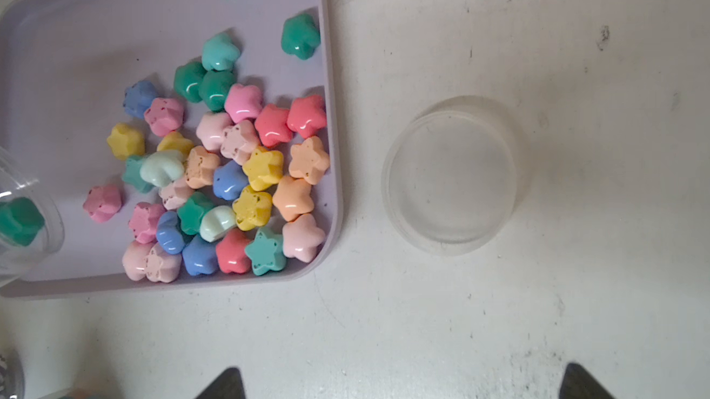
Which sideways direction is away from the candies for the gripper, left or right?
right
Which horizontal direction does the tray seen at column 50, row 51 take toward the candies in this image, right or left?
right
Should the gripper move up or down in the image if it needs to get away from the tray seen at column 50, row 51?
down
